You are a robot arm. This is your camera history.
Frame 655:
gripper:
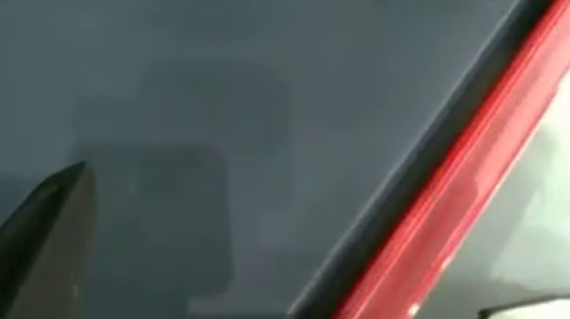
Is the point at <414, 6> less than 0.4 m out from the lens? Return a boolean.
true
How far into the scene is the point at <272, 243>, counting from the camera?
0.186 m
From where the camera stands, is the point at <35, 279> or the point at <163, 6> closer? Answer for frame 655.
the point at <35, 279>
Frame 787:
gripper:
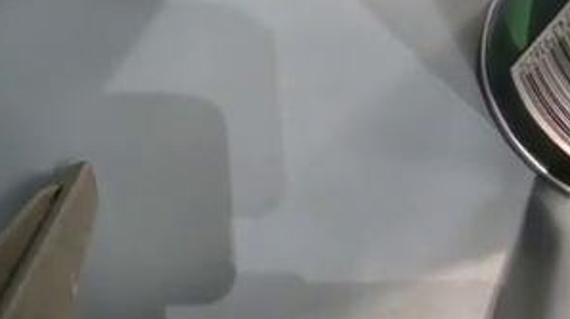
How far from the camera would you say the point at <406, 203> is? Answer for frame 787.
0.135 m
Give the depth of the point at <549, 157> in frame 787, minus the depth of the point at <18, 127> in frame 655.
-0.061 m
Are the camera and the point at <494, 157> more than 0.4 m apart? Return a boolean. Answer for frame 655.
false
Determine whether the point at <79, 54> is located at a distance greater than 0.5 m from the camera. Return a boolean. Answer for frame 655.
false
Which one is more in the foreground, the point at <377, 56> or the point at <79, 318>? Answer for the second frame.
the point at <79, 318>
